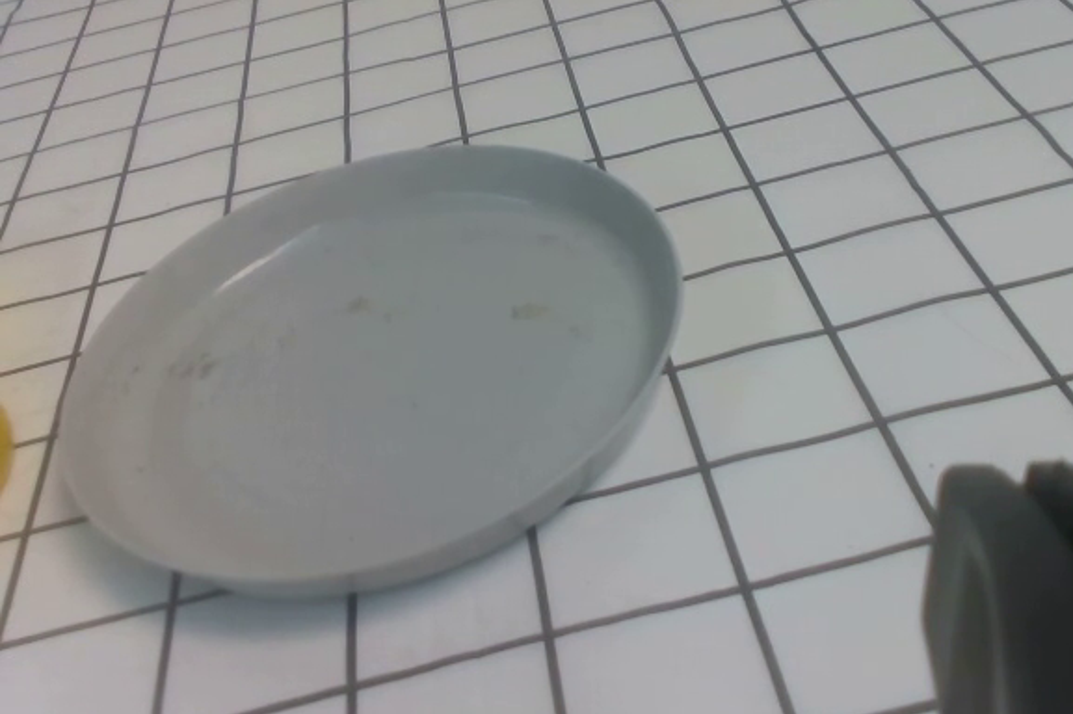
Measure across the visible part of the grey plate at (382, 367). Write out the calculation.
Real size ≈ 18.8 cm
Edge pixels: (75, 494), (674, 255)
Size in pixels = √((674 − 75)² + (494 − 255)²) = 645 px
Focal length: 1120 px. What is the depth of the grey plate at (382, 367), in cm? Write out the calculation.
Distance from the camera = focal length × real size / size in pixels = 1120 × 18.8 / 645 = 32.6 cm
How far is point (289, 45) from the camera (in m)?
0.547
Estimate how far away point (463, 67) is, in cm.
49.9
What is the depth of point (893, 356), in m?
0.323
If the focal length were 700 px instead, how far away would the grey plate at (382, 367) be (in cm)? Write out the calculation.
Distance from the camera = focal length × real size / size in pixels = 700 × 18.8 / 645 = 20.4 cm
